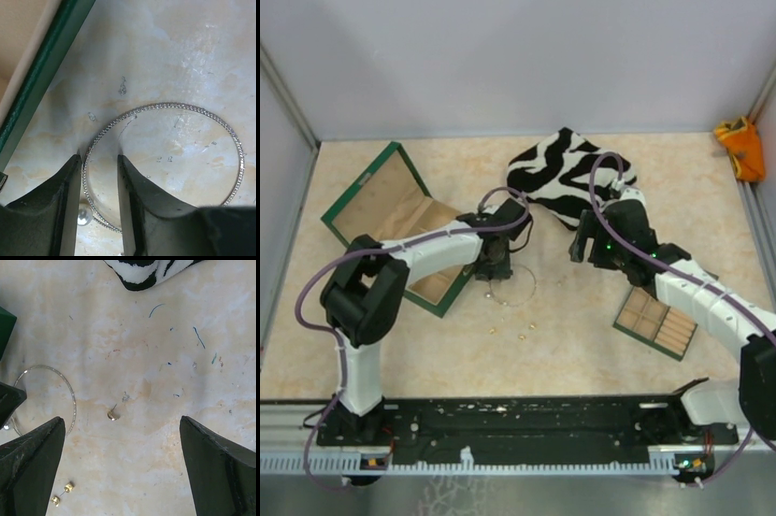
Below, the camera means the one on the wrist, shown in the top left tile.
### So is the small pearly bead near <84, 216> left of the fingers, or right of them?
From what I can see, left.

